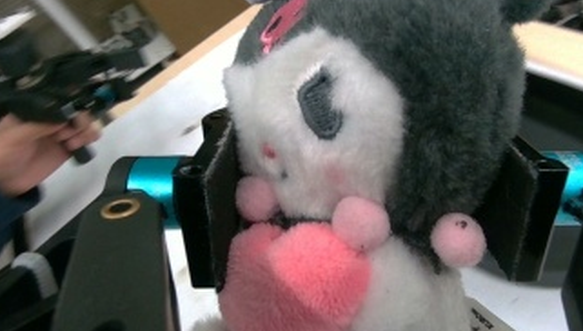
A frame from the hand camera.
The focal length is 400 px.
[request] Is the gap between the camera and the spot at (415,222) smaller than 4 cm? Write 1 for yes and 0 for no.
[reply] 0
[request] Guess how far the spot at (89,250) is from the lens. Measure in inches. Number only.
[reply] 2.5
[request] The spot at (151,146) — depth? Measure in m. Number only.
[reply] 0.507
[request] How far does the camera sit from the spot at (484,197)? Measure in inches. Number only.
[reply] 3.5
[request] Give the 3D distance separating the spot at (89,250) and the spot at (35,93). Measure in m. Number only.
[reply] 0.390
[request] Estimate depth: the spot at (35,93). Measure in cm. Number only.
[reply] 38.4
